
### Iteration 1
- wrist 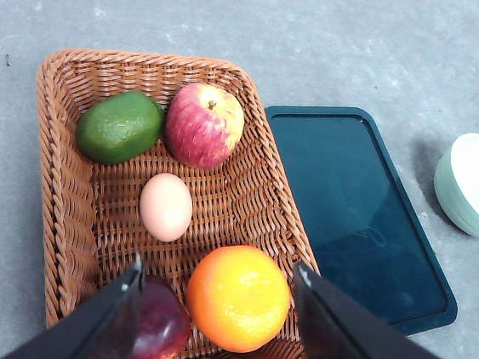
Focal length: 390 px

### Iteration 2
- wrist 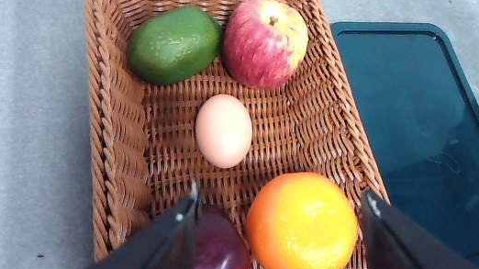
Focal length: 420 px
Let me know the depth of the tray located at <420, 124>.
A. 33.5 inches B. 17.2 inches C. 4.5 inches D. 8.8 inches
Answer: B
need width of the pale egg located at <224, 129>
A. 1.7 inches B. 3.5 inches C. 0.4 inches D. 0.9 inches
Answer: A
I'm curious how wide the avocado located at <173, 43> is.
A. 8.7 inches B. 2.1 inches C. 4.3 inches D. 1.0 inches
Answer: B
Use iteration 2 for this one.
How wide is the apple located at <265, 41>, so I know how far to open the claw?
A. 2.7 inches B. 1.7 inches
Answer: A
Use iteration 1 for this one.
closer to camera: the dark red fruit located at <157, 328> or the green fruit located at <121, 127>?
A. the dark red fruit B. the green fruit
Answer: A
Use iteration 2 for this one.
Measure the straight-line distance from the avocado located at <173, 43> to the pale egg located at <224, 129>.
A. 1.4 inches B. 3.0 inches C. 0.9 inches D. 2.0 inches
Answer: B
